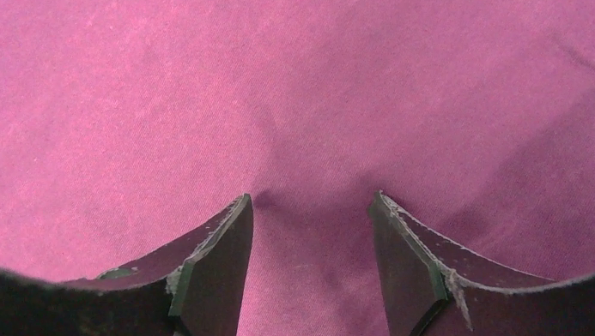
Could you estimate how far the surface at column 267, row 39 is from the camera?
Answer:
153 mm
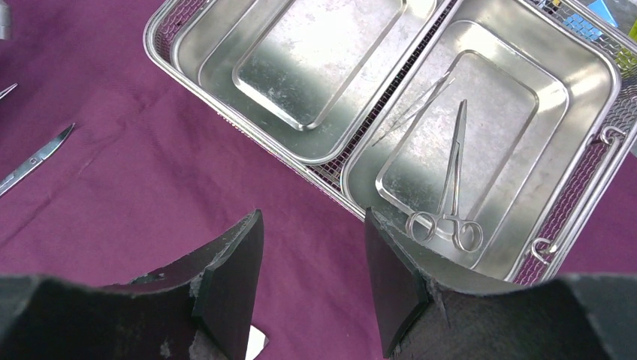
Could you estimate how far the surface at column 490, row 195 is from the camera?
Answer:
303 mm
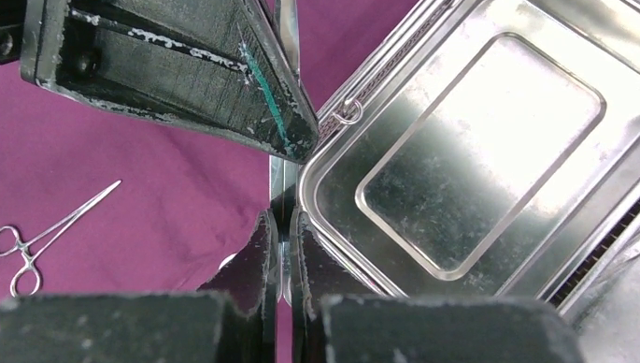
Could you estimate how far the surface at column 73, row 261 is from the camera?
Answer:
313 mm
